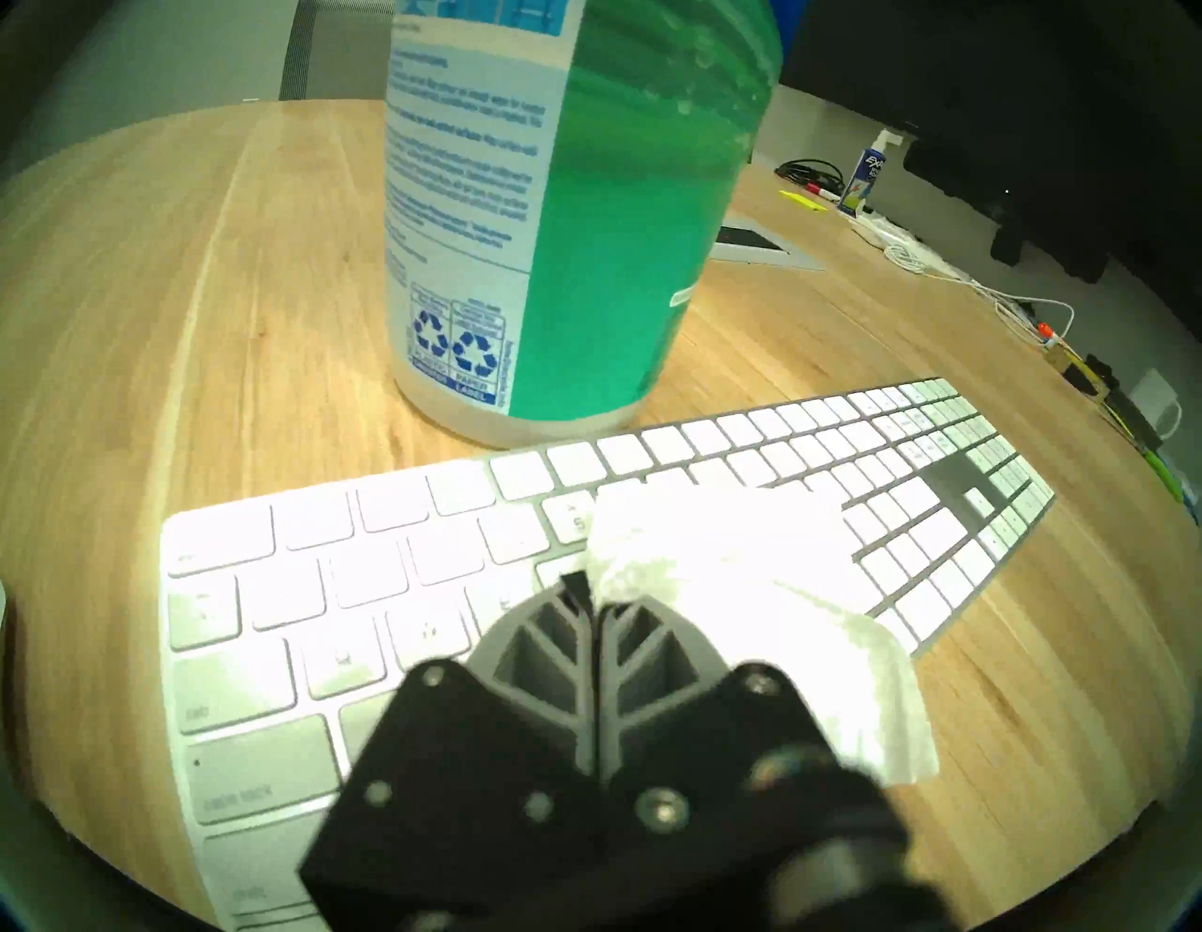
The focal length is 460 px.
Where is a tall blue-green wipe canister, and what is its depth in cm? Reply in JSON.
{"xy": [572, 214], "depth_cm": 10.2}
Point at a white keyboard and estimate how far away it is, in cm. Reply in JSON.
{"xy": [404, 552], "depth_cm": 11.3}
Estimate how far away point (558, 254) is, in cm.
10.9
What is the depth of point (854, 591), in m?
0.141
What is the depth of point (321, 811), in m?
0.072
